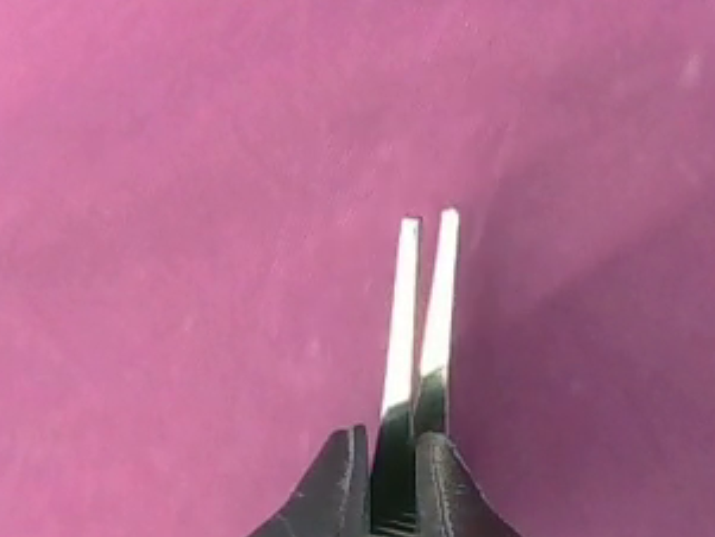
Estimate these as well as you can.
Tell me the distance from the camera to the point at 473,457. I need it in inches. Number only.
6.3
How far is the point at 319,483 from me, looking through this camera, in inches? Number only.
4.6
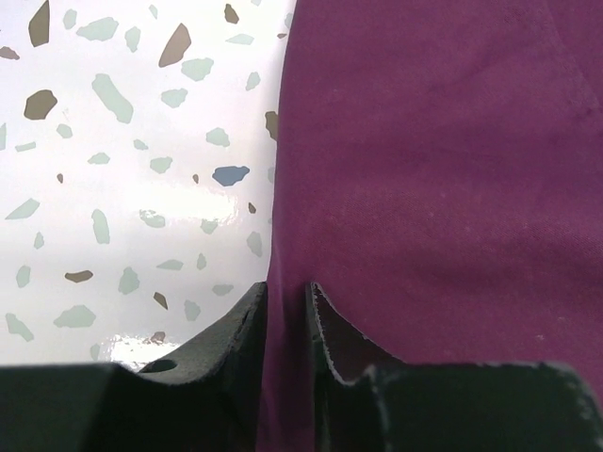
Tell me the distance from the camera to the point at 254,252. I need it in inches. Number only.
7.8
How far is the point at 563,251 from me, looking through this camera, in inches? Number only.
7.3
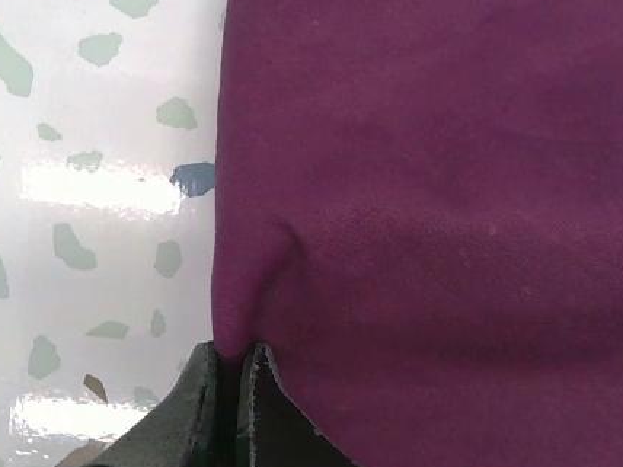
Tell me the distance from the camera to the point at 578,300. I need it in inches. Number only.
6.8
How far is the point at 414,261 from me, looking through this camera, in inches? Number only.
6.7
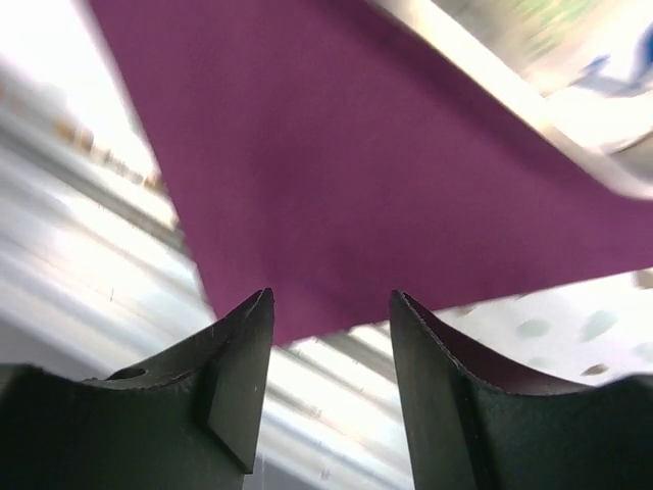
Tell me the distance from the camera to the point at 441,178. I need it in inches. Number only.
7.0
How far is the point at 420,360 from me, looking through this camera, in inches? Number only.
3.7
